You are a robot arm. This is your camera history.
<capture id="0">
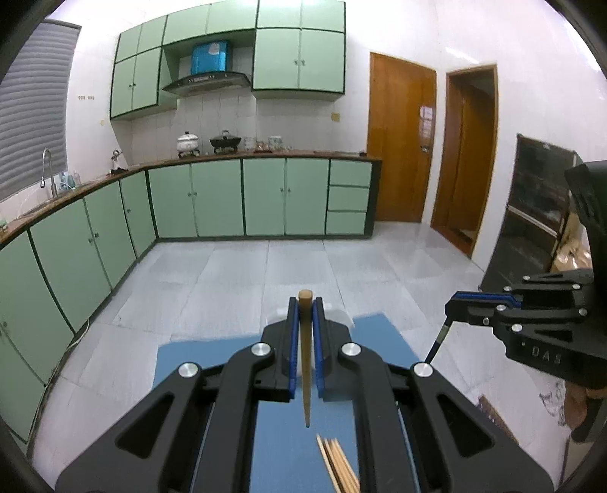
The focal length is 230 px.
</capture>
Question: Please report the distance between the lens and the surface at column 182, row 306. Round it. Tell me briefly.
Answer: I'd say 1.3 meters.

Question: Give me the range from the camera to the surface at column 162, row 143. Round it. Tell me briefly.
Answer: That's 2.1 meters.

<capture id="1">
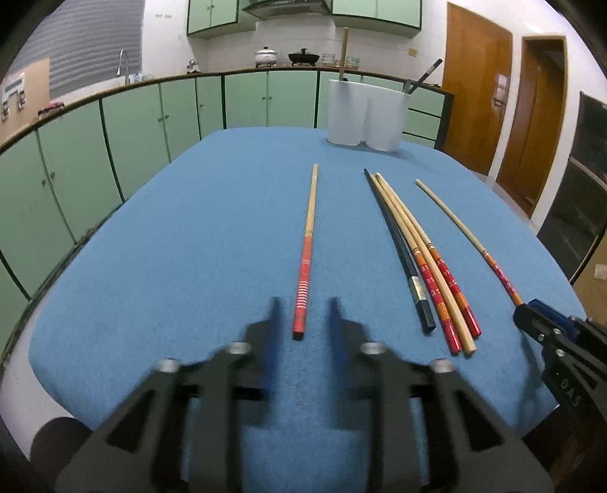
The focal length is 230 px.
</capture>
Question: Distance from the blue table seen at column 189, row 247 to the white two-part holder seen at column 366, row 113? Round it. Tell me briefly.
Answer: Around 0.4 meters.

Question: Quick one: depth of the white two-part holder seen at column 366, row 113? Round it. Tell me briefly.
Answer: 0.4 meters or so.

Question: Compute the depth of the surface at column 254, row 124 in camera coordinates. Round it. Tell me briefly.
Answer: About 2.0 meters from the camera.

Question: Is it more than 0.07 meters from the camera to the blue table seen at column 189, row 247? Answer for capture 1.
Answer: Yes.

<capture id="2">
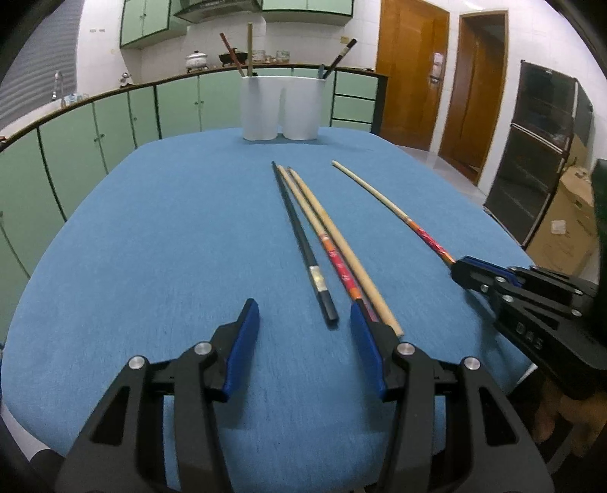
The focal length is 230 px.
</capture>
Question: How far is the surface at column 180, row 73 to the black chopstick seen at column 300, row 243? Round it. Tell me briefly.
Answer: That's roughly 2.9 meters.

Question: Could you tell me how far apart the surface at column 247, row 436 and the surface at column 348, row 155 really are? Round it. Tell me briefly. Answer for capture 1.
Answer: Around 0.4 meters, point to point.

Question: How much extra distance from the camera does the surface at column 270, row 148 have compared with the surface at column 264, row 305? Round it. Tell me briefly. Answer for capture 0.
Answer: Roughly 0.6 meters farther from the camera.

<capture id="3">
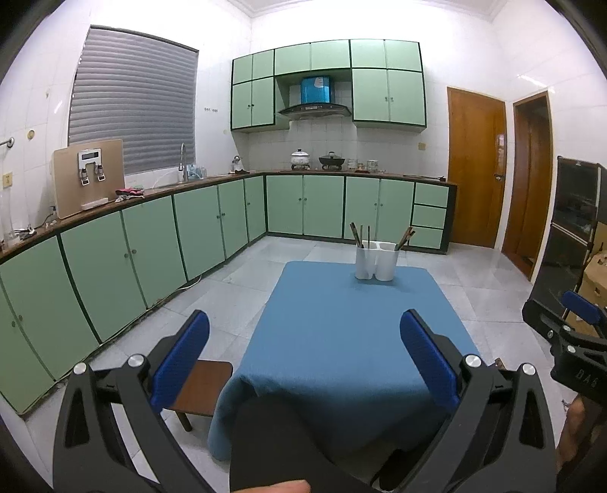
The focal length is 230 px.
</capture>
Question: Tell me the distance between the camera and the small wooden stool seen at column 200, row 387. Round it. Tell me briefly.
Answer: Roughly 0.6 meters.

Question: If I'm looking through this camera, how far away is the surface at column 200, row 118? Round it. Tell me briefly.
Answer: Its depth is about 2.1 meters.

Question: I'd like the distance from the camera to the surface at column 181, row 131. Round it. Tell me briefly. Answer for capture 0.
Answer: It's 2.1 meters away.

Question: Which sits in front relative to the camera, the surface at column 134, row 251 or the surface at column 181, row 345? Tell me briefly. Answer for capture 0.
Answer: The closer one is the surface at column 181, row 345.

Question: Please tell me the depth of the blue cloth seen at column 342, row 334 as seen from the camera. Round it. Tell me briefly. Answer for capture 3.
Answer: Approximately 0.6 meters.

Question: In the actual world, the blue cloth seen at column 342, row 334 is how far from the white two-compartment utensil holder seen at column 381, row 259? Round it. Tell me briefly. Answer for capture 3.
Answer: roughly 0.3 meters

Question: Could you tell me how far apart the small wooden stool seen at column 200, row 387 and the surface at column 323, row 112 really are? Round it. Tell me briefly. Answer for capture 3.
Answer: Approximately 2.8 meters.

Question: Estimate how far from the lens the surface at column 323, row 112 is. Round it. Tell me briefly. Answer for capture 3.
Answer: Depth: 2.4 meters.

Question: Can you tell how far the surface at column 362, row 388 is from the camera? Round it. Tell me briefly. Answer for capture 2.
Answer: About 0.1 meters from the camera.

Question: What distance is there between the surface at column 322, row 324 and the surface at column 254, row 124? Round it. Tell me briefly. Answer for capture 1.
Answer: Straight line: 2.3 meters.

